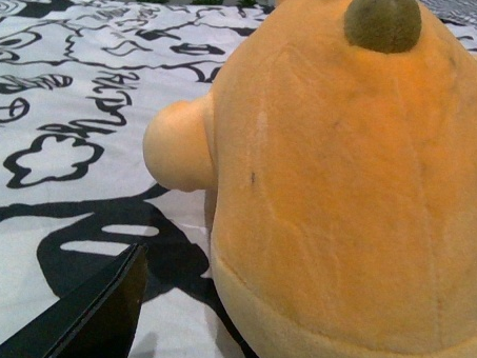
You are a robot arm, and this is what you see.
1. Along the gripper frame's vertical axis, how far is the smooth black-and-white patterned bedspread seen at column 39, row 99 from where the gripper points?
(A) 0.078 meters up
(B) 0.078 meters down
B
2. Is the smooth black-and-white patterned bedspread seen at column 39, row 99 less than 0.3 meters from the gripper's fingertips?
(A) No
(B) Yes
A
